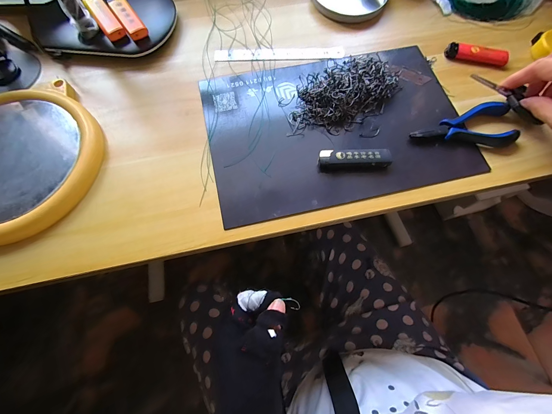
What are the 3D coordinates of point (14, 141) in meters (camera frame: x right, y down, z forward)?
(-0.286, -0.071, 0.285)

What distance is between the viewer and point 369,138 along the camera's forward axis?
0.306m

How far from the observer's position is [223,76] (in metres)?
0.337

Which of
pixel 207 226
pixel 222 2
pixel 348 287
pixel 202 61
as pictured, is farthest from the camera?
pixel 348 287

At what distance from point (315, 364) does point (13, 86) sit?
0.596 meters

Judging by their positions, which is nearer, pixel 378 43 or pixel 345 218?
pixel 345 218

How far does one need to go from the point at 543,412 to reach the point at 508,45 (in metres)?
0.445

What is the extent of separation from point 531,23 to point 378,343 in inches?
21.37

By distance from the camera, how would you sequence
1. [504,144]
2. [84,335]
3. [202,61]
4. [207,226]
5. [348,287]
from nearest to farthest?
[207,226] → [504,144] → [202,61] → [348,287] → [84,335]

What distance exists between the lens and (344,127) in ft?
1.012

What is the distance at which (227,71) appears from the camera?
34.1 cm

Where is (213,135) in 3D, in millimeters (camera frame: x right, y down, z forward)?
(-73, -83, 305)

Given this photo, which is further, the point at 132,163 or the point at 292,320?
the point at 292,320

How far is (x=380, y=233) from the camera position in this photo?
1095 mm

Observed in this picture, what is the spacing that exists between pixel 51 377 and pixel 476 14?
149.1 cm

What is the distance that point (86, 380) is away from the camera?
3.092 feet

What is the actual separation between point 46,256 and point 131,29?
0.284 m

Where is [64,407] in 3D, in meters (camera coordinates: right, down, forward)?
(-0.727, 0.689, 0.896)

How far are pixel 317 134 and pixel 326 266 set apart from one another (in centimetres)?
34.9

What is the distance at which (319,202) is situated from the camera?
278 millimetres

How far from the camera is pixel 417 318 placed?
48.4 cm

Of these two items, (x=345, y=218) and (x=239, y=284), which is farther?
(x=239, y=284)

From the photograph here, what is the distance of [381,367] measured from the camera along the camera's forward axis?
1.273ft
